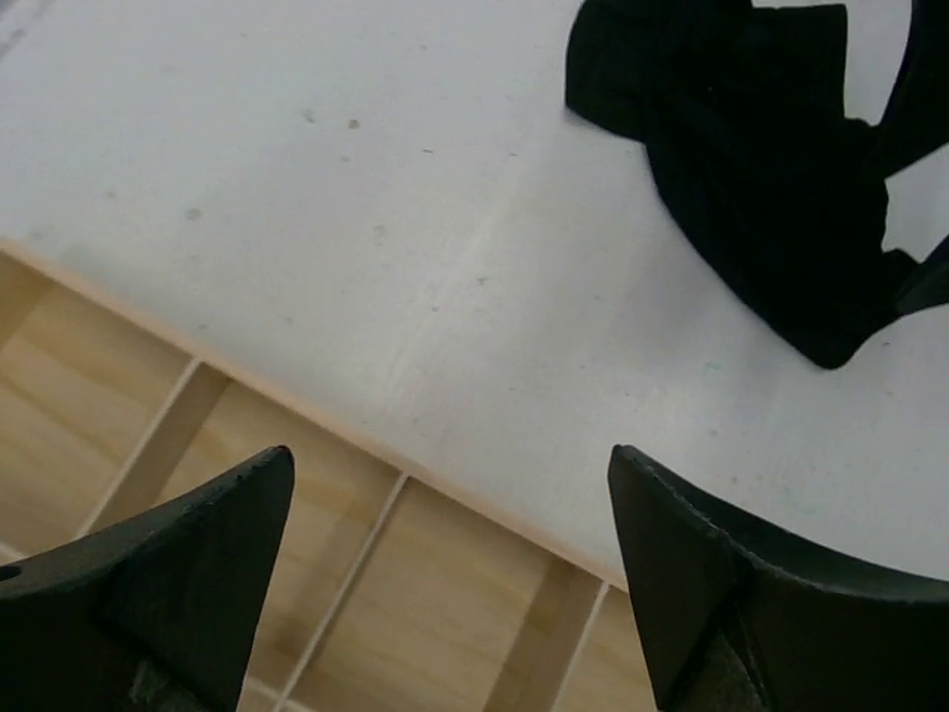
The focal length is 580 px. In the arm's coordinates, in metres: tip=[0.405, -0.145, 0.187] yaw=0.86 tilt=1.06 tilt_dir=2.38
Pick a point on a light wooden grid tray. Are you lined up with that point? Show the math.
Light wooden grid tray: at (417, 601)
Where the gripper would land if it went straight down: (439, 469)
Gap right in the picture ≈ -0.010 m
Gap up in the picture ≈ -0.065 m
Picture right, in the arm's axes = (cos(yaw), sin(yaw)) = (cos(0.86), sin(0.86)) = (0.652, 0.758)
Picture up, in the arm's axes = (-sin(yaw), cos(yaw)) = (-0.758, 0.652)
Move = gap right × picture right + gap up × picture up = -0.010 × (0.652, 0.758) + (-0.065) × (-0.758, 0.652) = (0.043, -0.050) m
New position = tip + move = (0.405, -0.145) + (0.043, -0.050) = (0.448, -0.195) m
Length of the move = √(0.043² + (-0.050)²) = 0.066 m
Lined up (within 0.02 m)? 0.066 ≥ 0.02, so no
